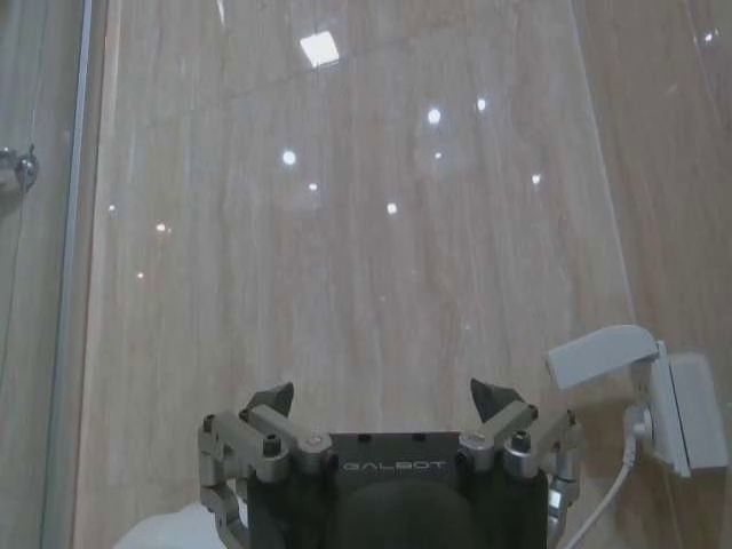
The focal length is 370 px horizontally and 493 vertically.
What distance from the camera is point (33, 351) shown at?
750mm

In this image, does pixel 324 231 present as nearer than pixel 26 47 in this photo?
Yes

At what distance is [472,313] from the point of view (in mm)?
618

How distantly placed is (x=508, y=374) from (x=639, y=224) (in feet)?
0.79

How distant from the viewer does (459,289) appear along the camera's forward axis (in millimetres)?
632

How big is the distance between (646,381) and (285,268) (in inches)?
22.55

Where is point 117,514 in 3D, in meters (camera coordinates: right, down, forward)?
(-0.472, 0.324, 0.679)

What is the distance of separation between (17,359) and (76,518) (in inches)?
10.48

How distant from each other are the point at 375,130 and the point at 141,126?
1.904ft

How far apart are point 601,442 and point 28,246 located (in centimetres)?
111.9

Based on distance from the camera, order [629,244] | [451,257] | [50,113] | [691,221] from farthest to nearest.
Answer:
[50,113] > [451,257] > [629,244] > [691,221]

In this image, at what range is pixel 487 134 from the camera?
659 mm

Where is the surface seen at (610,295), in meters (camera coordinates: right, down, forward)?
(0.364, 0.016, 0.561)

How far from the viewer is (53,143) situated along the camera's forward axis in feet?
2.88

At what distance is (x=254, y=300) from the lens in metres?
0.71

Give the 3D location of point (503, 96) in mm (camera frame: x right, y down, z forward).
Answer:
(237, -249, 661)

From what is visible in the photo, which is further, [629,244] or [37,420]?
[37,420]

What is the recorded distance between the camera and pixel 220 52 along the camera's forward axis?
0.85 m

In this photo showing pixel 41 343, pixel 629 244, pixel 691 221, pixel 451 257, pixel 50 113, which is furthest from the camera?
pixel 50 113

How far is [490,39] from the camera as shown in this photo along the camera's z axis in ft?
2.24

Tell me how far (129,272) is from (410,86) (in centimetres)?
66.5

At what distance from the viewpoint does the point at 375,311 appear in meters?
0.66
